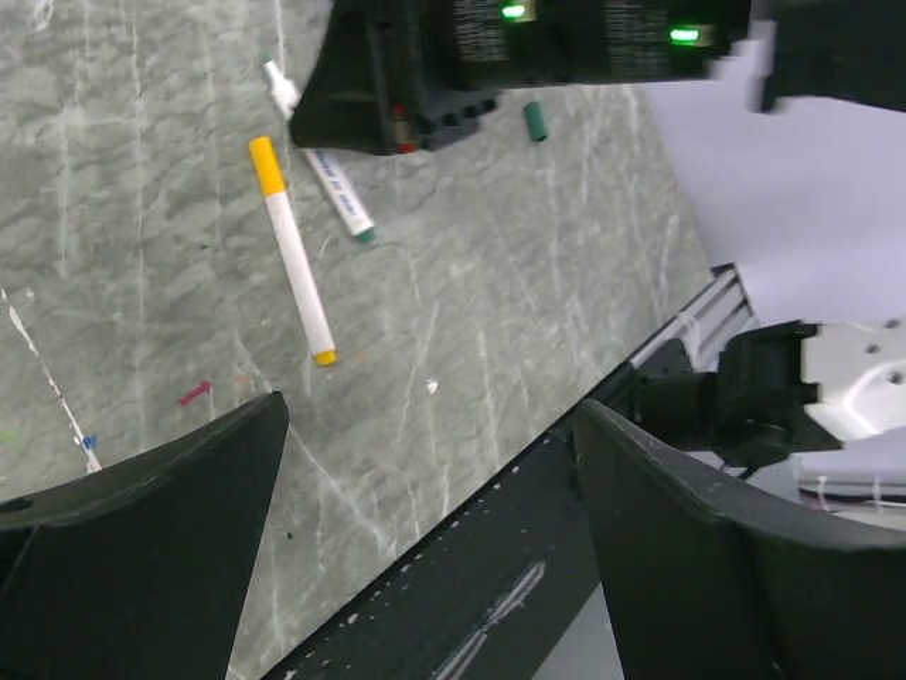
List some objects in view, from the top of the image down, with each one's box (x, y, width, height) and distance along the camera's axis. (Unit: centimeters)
1. green marker cap: [522, 101, 26, 42]; 44.8 cm
2. yellow and white marker: [249, 136, 87, 230]; 28.8 cm

